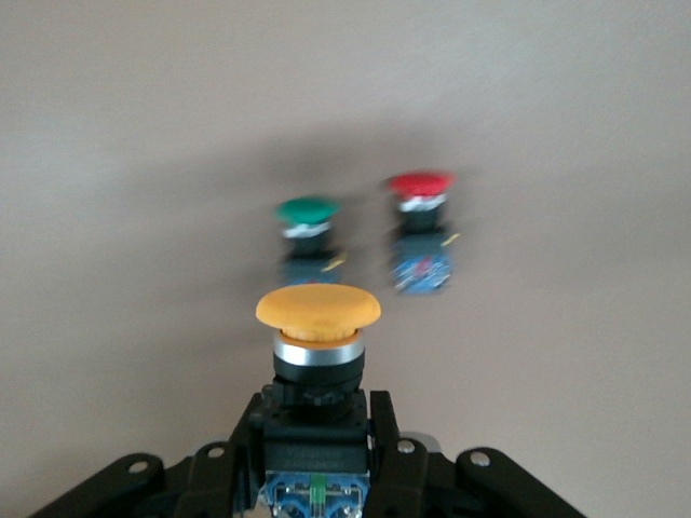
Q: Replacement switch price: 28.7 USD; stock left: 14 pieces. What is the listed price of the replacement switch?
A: The replacement switch is listed at 28.7 USD.
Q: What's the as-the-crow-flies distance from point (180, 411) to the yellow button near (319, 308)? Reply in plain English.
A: A string stretched from point (180, 411) to the yellow button near (319, 308) would measure 12.2 inches.
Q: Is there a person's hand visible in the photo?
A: No, there isn't one.
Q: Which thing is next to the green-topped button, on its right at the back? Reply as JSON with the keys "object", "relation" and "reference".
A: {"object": "red-topped button", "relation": "next to", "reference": "green-topped button"}
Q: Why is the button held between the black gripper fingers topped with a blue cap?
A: The cap of the held button is not blue but yellow-orange.
